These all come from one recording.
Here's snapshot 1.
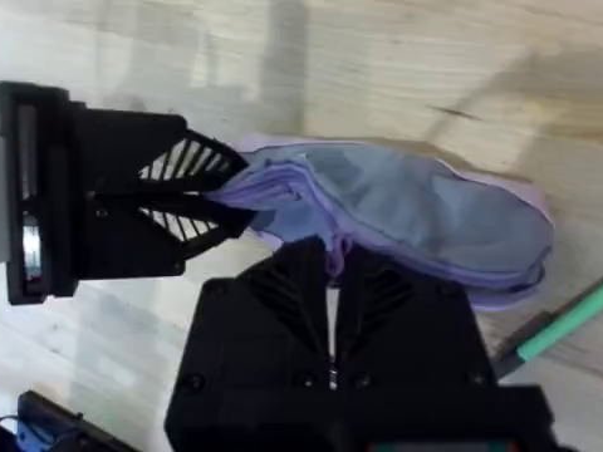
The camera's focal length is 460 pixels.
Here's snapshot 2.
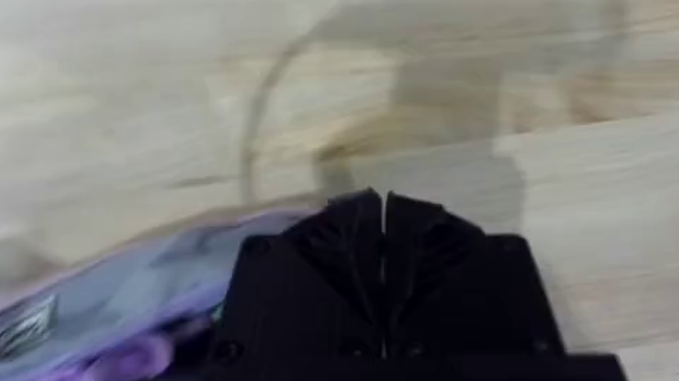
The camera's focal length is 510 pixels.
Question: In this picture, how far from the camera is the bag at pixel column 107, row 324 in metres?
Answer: 0.226 m

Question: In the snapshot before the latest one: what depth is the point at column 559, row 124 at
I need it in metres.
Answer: 0.258 m

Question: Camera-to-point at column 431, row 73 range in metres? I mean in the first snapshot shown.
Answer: 0.283 m

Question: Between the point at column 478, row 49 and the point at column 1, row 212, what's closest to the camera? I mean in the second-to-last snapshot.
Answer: the point at column 1, row 212

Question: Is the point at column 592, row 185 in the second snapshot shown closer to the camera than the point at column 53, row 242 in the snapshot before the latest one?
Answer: nope

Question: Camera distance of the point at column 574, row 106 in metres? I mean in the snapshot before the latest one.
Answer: 0.252 m

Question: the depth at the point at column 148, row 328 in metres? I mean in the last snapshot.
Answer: 0.219 m

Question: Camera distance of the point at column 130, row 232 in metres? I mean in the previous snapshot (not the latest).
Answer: 0.239 m

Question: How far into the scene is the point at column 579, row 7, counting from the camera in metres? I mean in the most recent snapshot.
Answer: 0.272 m

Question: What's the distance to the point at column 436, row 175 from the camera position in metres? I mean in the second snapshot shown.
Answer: 0.292 m

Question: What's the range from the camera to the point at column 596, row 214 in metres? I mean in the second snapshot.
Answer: 0.289 m

